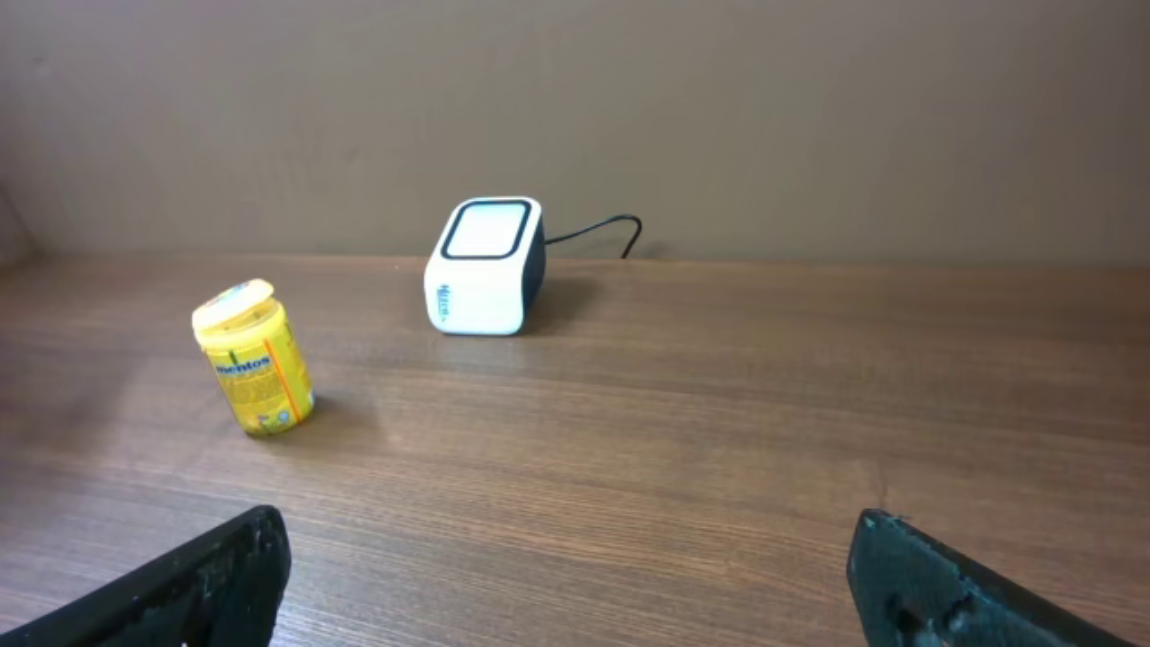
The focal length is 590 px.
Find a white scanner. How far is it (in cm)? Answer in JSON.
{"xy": [489, 257], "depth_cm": 50.6}
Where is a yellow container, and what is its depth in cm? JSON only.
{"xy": [241, 326], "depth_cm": 38.2}
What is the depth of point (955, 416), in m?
0.368
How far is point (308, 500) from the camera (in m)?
0.355
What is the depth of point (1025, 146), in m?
0.501
